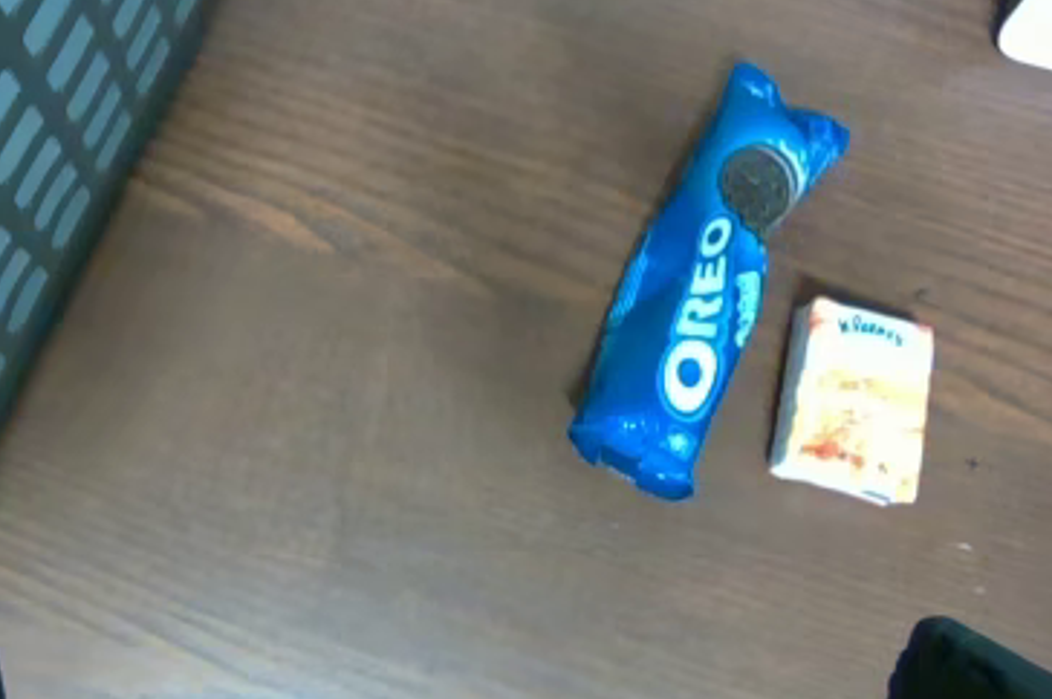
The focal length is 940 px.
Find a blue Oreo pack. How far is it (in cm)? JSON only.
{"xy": [686, 304], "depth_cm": 38.6}
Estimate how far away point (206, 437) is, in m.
0.402
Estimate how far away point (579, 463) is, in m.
0.399
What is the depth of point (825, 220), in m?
0.428
